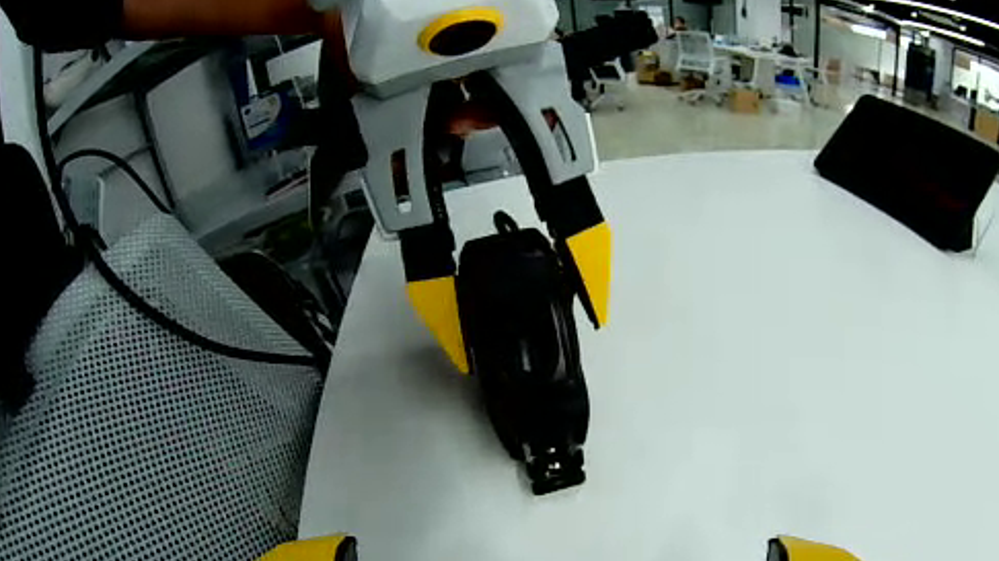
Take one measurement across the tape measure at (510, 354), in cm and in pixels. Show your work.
Real span ≈ 4.9 cm
Opposite edges: (466, 360), (578, 345)
Apparent span = √((578 − 466)² + (360 − 345)²) = 113 px
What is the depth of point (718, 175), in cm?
45.5
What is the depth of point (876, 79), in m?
3.521
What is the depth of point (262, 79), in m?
1.701
